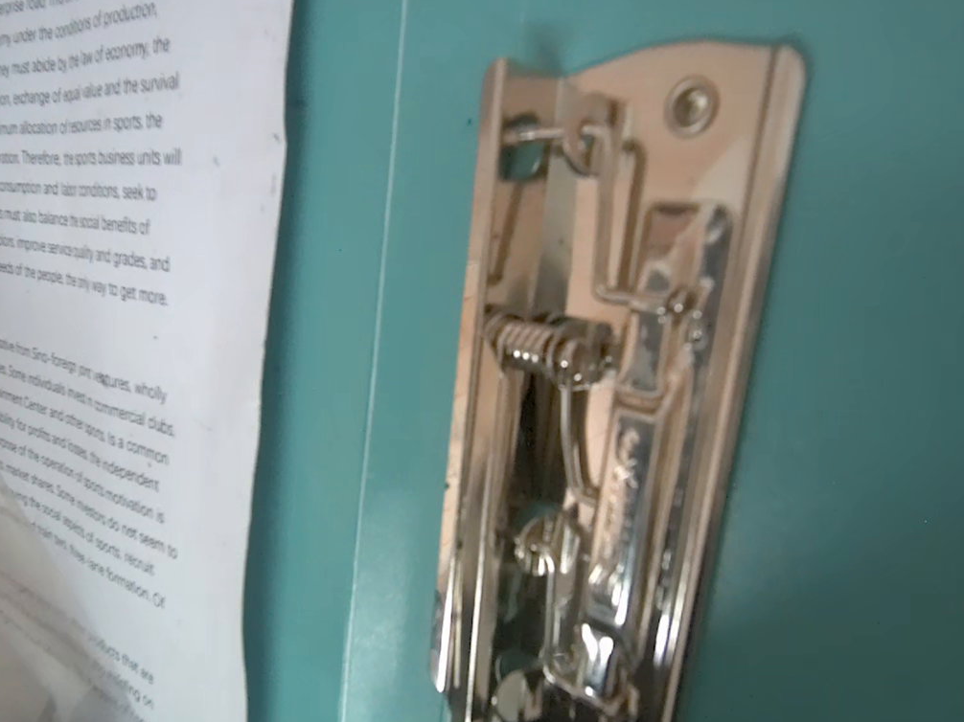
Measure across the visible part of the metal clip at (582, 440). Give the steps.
Real size: about 3.4 cm
Endpoints: (454, 415), (727, 469)
Size in the image = sqrt((727 - 454)^2 + (469 - 415)^2) = 278 px
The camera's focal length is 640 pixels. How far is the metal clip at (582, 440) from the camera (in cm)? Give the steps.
Distance from the camera = focal length * real size / size in the image = 640 * 3.4 / 278 = 7.8 cm
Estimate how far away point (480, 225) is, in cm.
8.1
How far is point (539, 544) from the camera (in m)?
0.084
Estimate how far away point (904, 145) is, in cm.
6.4
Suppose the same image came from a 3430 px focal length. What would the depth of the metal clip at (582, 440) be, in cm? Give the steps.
Distance from the camera = focal length * real size / size in the image = 3430 * 3.4 / 278 = 41.9 cm
